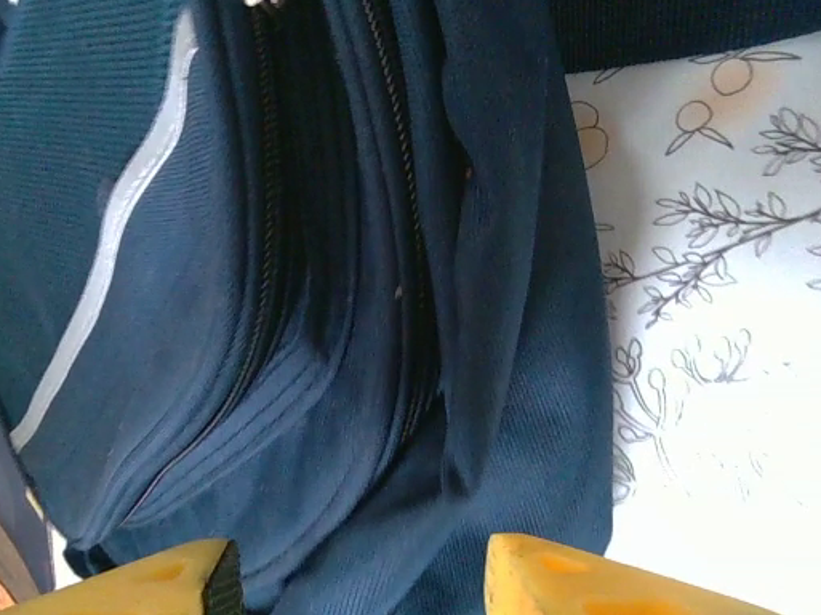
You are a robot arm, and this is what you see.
If the camera pans left, does the bag at column 272, row 255 leave the frame earlier or later than whatever is at the centre right now? Later.
To tow the strap at column 631, row 2 further from the centre of the photo, which side of it should the rope be tied to, right or left? Right.
